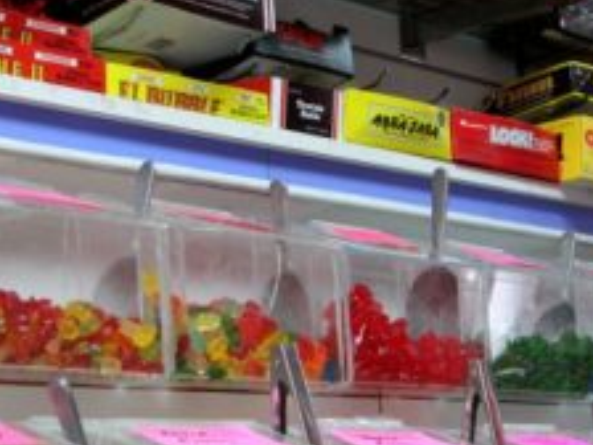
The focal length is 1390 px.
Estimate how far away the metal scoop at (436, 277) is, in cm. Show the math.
Opposite edges: (435, 169), (435, 334)
True size: about 23.0 cm
Size in pixels = 334 - 169 = 165 px
Distance = focal length * true size / size in pixels = 1390 * 23.0 / 165 = 193.8 cm
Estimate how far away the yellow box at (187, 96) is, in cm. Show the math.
Opposite edges: (104, 77), (272, 109)
True size: about 21.9 cm
Size in pixels = sqrt((272 - 104)^2 + (109 - 77)^2) = 171 px
Distance = focal length * true size / size in pixels = 1390 * 21.9 / 171 = 178.0 cm
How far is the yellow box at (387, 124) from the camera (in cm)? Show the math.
Opposite edges: (338, 112), (449, 134)
True size: about 16.4 cm
Size in pixels = sqrt((449 - 338)^2 + (134 - 112)^2) = 113 px
Distance = focal length * true size / size in pixels = 1390 * 16.4 / 113 = 201.7 cm
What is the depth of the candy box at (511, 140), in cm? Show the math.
Opposite edges: (450, 133), (560, 158)
True size: about 17.6 cm
Size in pixels = sqrt((560 - 450)^2 + (158 - 133)^2) = 113 px
Distance = focal length * true size / size in pixels = 1390 * 17.6 / 113 = 216.5 cm
